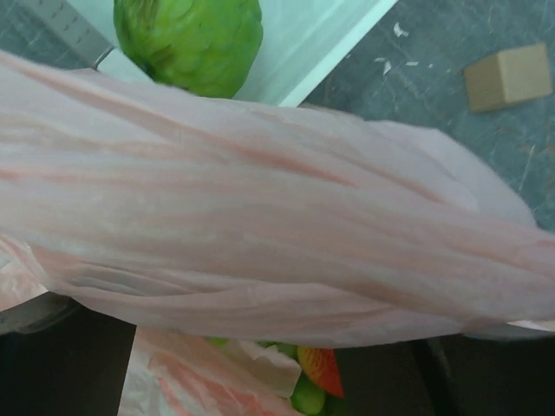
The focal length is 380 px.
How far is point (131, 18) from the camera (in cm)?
15.5
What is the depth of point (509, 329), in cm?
6.5
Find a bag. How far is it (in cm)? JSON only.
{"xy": [225, 218], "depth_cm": 7.5}
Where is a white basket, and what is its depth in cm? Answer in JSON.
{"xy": [314, 28], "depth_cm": 22.8}
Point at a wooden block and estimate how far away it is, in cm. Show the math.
Pixel: (508, 78)
Edges: (503, 51), (513, 105)
Size in the image = sqrt((513 - 503)**2 + (105 - 51)**2) = 55 px
Physical size ~ 3.2 cm
Distance = focal length * physical size / size in the image = 380 * 3.2 / 55 = 22.1 cm
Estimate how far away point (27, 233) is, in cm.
7.9
